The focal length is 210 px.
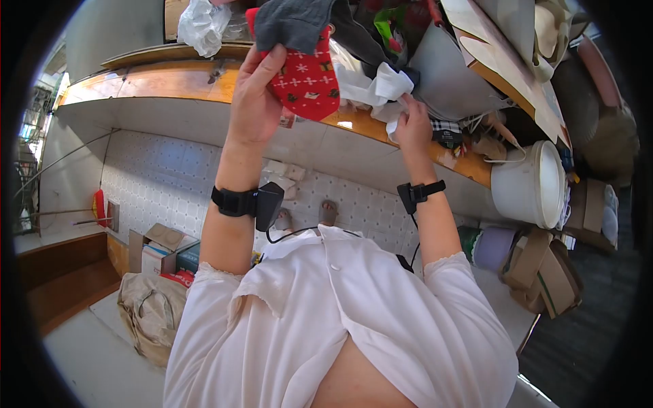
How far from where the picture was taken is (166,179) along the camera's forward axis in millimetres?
1264

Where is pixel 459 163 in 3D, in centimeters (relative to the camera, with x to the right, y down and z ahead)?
(39.1, -12.5, 53.9)

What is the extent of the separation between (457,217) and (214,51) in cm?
191.6

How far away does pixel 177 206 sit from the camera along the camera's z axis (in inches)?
51.49

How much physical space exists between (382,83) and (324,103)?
0.225 metres

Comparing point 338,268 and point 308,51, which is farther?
point 338,268

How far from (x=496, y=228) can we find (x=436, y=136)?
1.249 meters

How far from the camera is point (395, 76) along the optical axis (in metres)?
0.361

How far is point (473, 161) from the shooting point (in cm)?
53.2

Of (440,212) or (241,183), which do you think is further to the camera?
(440,212)

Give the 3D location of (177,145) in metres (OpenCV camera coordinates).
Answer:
(-1.208, -0.461, 1.276)

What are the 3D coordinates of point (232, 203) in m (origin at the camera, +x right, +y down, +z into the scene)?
(-0.131, -0.001, 0.256)

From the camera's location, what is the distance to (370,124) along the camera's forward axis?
19.83 inches

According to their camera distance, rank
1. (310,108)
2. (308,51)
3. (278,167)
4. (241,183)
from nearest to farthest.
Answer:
(308,51)
(310,108)
(241,183)
(278,167)

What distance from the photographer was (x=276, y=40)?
6.25 inches

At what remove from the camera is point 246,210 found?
0.923 ft

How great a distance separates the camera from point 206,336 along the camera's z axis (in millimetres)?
160

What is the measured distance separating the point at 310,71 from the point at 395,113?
357 millimetres

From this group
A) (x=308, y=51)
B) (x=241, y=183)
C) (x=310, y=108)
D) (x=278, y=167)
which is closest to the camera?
(x=308, y=51)

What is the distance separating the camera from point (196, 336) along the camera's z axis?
0.156 metres

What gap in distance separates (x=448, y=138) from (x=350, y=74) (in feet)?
1.059

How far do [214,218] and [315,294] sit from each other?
17.6cm

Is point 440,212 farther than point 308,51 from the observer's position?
Yes
